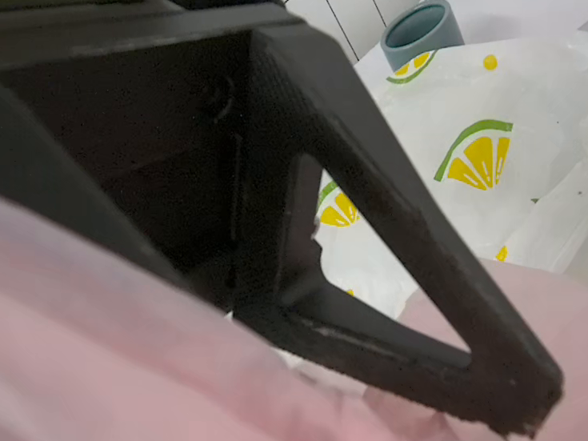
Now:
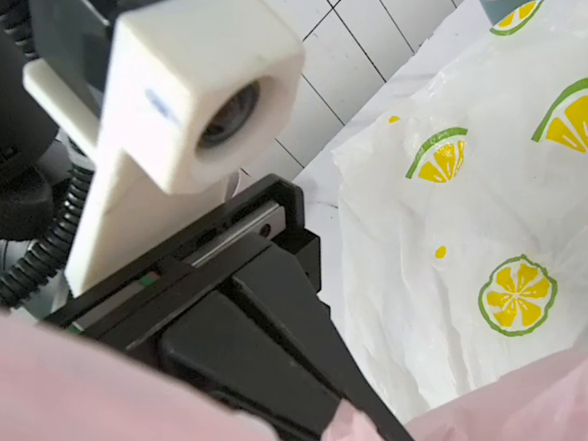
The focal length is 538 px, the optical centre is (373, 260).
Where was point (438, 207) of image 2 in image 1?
[342, 250]
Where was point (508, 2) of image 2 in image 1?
[407, 53]
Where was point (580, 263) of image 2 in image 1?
hidden
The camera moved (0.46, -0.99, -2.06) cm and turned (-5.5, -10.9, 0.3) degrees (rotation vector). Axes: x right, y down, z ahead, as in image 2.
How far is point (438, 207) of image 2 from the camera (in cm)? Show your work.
In image 1: (342, 250)
Lens distortion: small
Without the rotation = (342, 250) rotated by (5.5, 10.9, -0.3) degrees = (445, 198)
Parallax in y = 198 - 207 = -9 px, too small to triangulate
Estimated depth ≈ 50.6 cm
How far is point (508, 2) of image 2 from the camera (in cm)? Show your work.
In image 1: (407, 53)
Lens distortion: small, but non-square pixels can throw off triangulation
Estimated depth ≈ 51.0 cm
